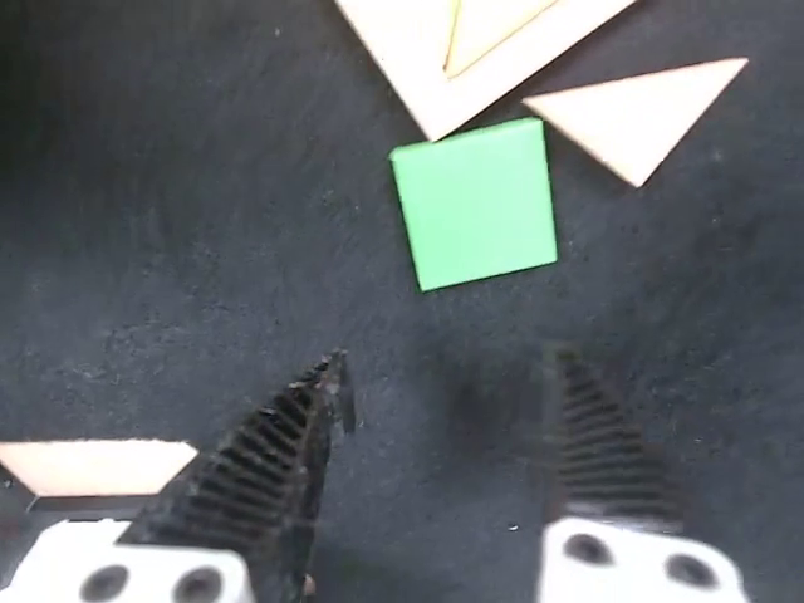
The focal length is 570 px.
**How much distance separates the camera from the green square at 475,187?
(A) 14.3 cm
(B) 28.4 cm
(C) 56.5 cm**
(A)

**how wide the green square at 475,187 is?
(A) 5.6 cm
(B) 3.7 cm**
(B)

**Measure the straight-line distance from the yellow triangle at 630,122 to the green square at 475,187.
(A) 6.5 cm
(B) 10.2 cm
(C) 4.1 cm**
(C)

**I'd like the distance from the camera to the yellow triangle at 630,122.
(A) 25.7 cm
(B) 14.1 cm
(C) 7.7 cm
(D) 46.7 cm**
(B)

